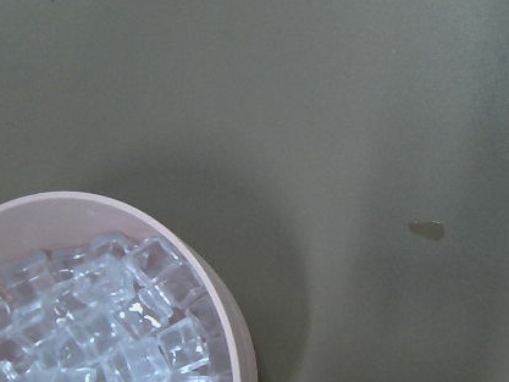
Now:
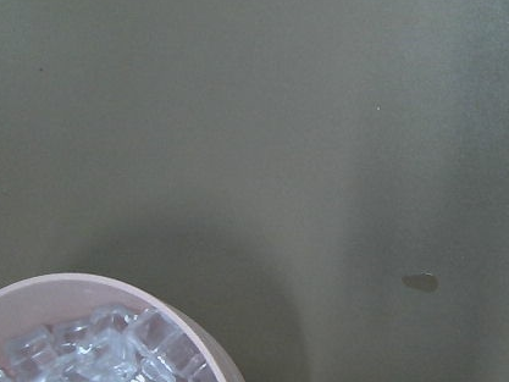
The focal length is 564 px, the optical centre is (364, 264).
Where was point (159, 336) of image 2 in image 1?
[158, 266]
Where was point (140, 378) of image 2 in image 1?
[138, 307]
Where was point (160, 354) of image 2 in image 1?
[158, 284]
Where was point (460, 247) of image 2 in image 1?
[470, 196]
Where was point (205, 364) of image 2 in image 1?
[204, 297]
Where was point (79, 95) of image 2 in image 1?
[90, 27]
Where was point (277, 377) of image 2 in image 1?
[276, 319]
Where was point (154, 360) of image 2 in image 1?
[152, 290]
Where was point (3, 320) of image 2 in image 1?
[1, 240]
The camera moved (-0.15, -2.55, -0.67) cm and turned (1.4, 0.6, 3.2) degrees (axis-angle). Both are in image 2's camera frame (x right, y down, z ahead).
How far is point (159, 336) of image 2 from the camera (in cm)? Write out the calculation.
In image 1: (158, 266)
Lens distortion: small
Without the rotation = (158, 266) rotated by (-1.4, -0.6, -3.2) degrees = (152, 292)
Disparity in y = 292 - 336 = -44 px
Pixels from centre = 292 - 264 = 28 px
Depth = (focal length × move down - pixels from centre × move ahead) / disparity = (564 × (-2.55) - 28 × (-0.67)) / (-44) = (-1438.2 - (-18.76)) / (-44) = -1419.44 / (-44) = 32.3 cm
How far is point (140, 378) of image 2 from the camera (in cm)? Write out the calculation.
In image 1: (138, 307)
Lens distortion: small
Without the rotation = (138, 307) rotated by (-1.4, -0.6, -3.2) degrees = (134, 334)
Disparity in y = 334 - 378 = -44 px
Pixels from centre = 334 - 264 = 70 px
Depth = (focal length × move down - pixels from centre × move ahead) / disparity = (564 × (-2.55) - 70 × (-0.67)) / (-44) = (-1438.2 - (-46.9)) / (-44) = -1391.3 / (-44) = 31.6 cm
